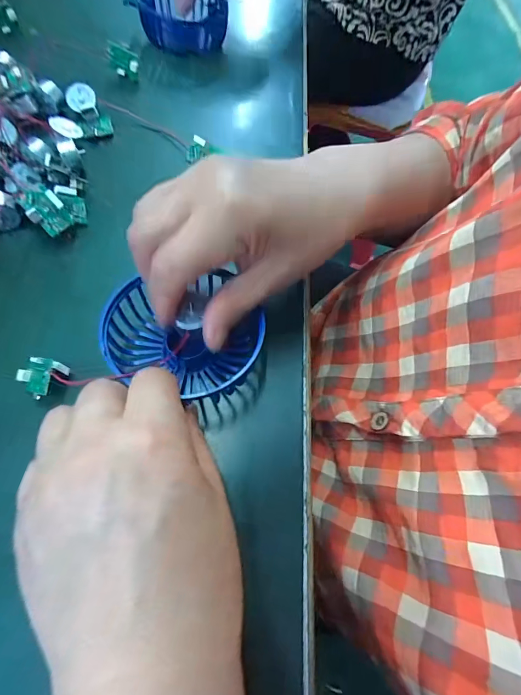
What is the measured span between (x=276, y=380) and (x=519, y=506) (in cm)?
14.2

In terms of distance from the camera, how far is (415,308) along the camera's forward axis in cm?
22.5

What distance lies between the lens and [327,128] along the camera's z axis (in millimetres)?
851

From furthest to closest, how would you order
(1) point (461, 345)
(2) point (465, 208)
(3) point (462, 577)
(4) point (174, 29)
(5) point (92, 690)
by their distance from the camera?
(4) point (174, 29) → (2) point (465, 208) → (1) point (461, 345) → (3) point (462, 577) → (5) point (92, 690)

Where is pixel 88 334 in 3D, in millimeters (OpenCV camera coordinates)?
(-132, -10, 273)

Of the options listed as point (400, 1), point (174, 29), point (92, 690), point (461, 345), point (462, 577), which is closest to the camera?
point (92, 690)

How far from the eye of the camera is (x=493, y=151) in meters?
0.23

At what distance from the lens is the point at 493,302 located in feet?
0.58

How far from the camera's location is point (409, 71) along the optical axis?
2.406 feet

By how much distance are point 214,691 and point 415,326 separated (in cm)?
20.0

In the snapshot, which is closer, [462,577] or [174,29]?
[462,577]

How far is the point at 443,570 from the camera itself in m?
0.17

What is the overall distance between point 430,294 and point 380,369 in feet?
0.21

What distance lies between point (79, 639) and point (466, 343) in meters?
0.21

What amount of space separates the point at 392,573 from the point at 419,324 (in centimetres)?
14.3

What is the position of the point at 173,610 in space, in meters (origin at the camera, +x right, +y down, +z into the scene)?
(-0.027, 0.081, 0.110)

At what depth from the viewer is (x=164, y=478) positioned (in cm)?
12.3

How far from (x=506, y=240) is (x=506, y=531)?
13.7 centimetres

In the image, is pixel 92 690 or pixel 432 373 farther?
pixel 432 373

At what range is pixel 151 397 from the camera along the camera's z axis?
146mm

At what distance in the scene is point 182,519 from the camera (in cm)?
12.0

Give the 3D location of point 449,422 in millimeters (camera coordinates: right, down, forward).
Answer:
(100, 40, 186)

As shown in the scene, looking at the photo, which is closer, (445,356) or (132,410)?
(132,410)
